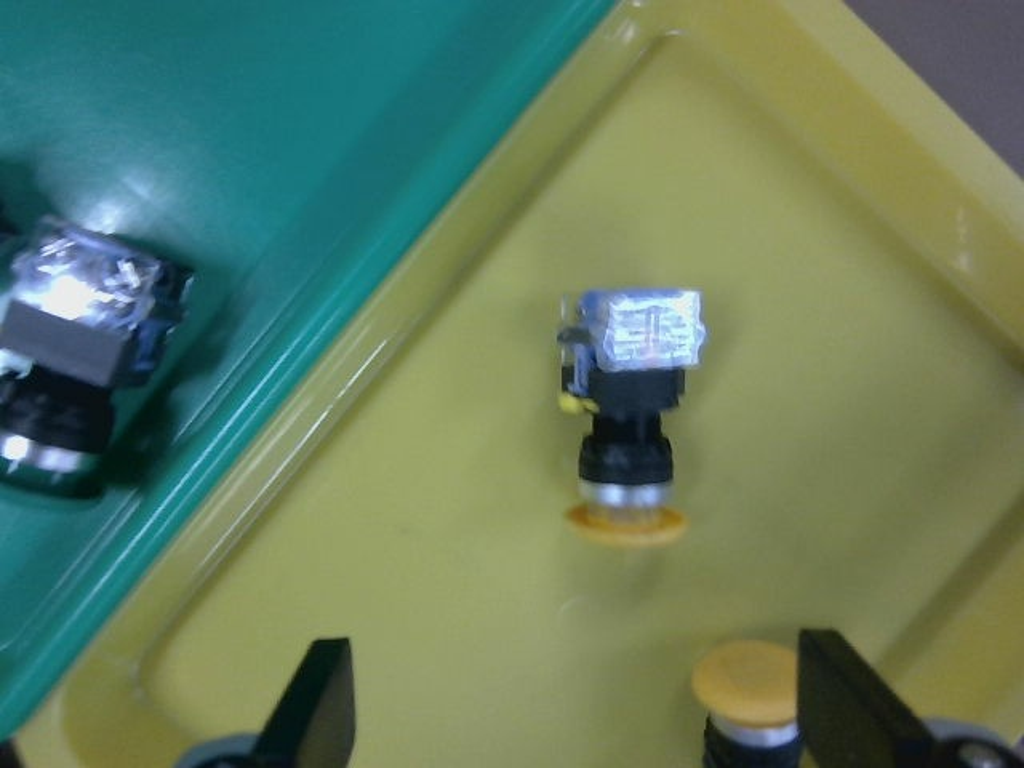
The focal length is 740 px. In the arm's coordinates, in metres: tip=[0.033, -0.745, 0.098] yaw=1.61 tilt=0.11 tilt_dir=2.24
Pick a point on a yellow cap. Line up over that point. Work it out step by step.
Yellow cap: pixel (751, 682)
Spot straight below the gripper: (526, 544)
Offset right in the image ≈ 0.067 m
Offset up in the image ≈ -0.039 m
Image right, in the arm's axes = (cos(yaw), sin(yaw)) = (cos(1.61), sin(1.61)) = (-0.039, 0.999)
Image up, in the arm's axes = (-sin(yaw), cos(yaw)) = (-0.999, -0.039)
Move = offset right × image right + offset up × image up = 0.067 × (-0.039, 0.999) + (-0.039) × (-0.999, -0.039) = (0.036, 0.068) m
Goal = tip + move = (0.033, -0.745) + (0.036, 0.068) = (0.069, -0.677) m
Distance to move = √(0.036² + 0.068²) = 0.077 m
Already lined up (within 0.02 m)? 0.077 ≥ 0.02, so no
